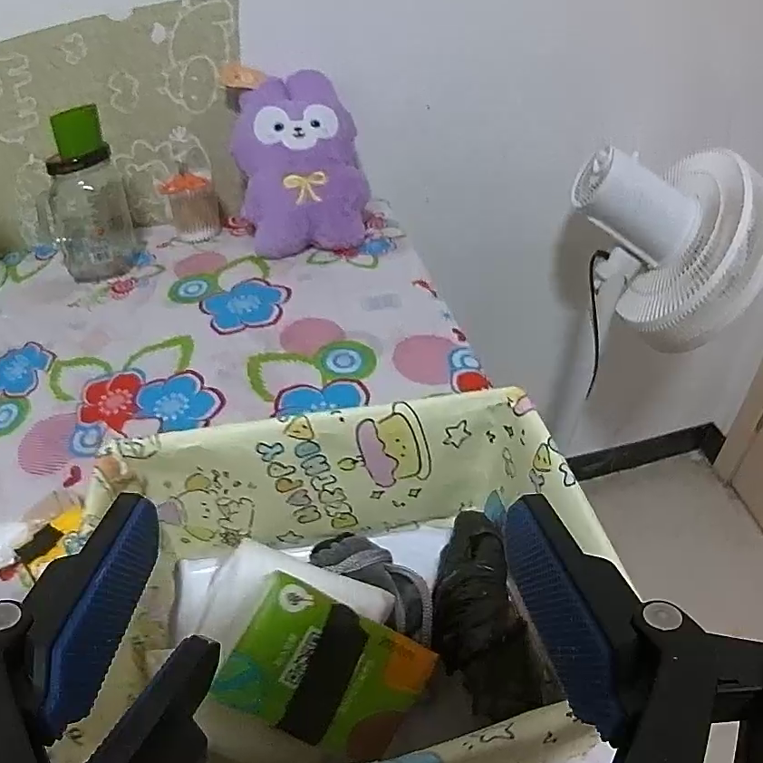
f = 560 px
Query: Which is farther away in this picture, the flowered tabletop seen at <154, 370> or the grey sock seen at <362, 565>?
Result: It would be the flowered tabletop.
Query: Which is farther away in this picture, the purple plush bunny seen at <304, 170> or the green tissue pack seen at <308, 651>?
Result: It would be the purple plush bunny.
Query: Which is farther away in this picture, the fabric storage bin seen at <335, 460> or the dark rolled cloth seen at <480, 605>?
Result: It would be the fabric storage bin.
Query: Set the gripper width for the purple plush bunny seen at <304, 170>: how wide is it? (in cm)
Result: About 12.9 cm, judging by the image.
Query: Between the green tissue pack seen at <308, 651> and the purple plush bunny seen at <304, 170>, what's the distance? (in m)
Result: It comes to 0.479 m.
